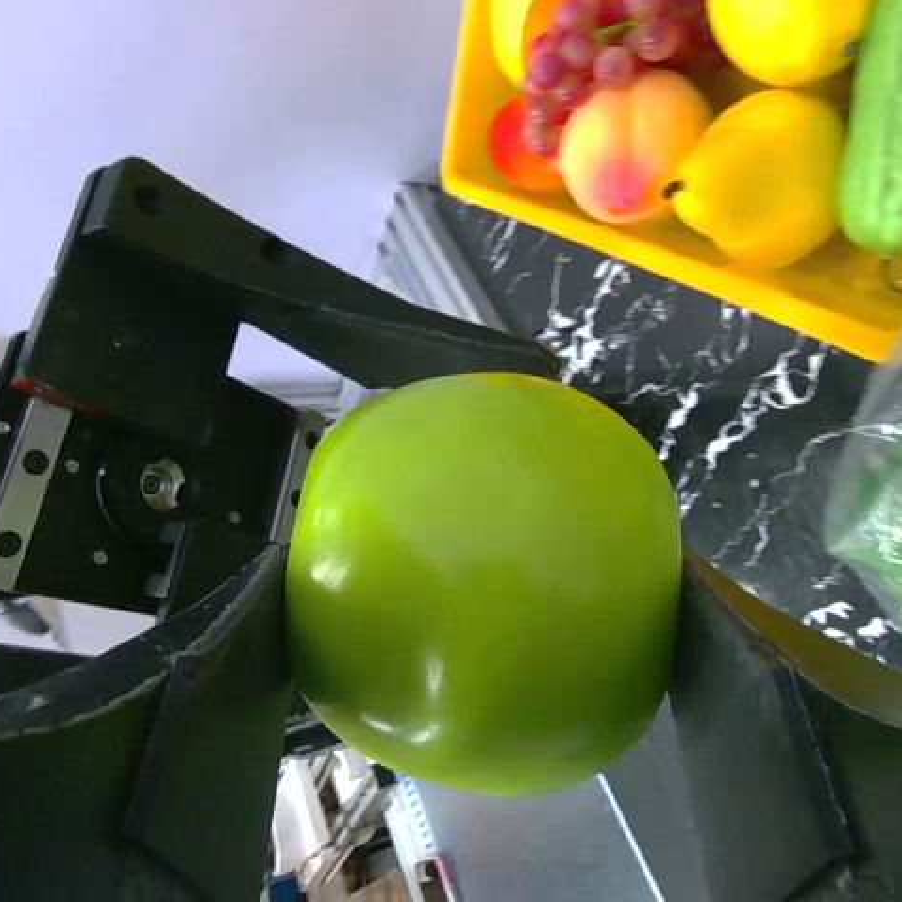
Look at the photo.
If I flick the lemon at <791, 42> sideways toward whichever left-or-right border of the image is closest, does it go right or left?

right

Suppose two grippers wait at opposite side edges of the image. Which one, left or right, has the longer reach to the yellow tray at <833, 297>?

left

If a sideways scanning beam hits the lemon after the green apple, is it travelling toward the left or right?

right

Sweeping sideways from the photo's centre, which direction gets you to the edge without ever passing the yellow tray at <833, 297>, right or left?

left

